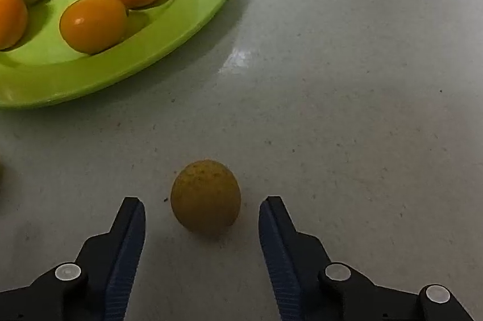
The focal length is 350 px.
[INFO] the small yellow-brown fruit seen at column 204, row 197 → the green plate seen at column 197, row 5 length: 111 mm.
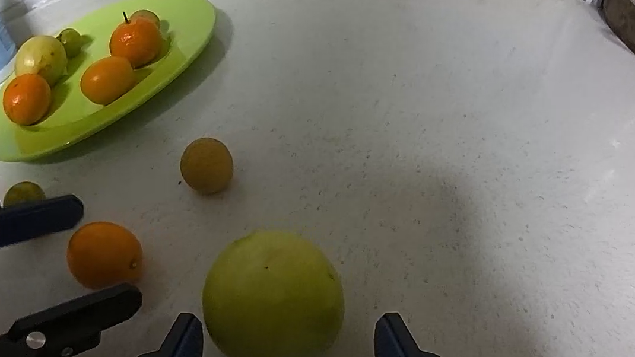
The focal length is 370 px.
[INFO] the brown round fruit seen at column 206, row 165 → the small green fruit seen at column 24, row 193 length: 113 mm.
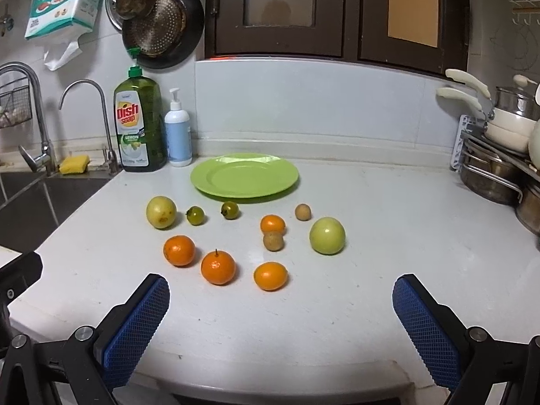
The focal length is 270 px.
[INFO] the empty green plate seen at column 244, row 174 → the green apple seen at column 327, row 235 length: 288 mm.
